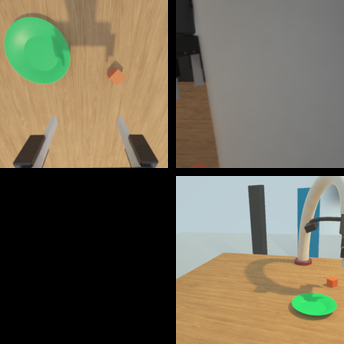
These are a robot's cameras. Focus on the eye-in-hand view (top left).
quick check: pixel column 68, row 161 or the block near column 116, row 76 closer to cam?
The block near column 116, row 76
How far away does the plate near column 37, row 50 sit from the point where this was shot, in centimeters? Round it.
Approximately 22 cm
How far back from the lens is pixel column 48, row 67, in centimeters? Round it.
Approximately 24 cm
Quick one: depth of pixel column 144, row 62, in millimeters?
Approximately 227 mm
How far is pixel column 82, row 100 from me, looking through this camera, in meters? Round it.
Approximately 0.28 m
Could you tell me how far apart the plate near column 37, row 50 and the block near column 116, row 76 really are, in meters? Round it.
Approximately 0.20 m
